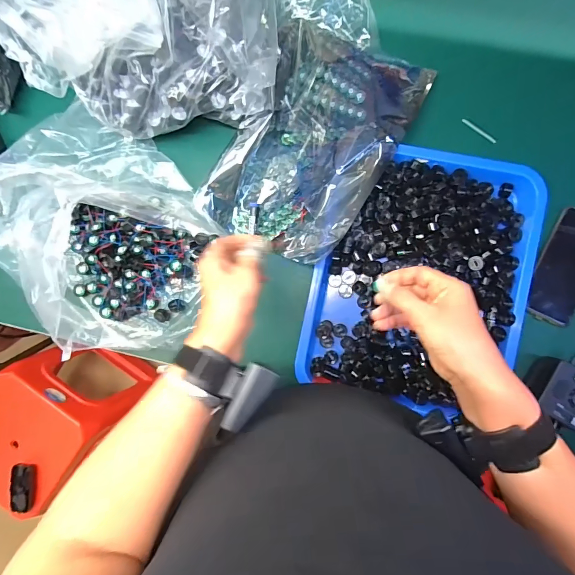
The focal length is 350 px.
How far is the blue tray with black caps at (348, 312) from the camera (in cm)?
50.6
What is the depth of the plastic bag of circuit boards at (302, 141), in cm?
50.1
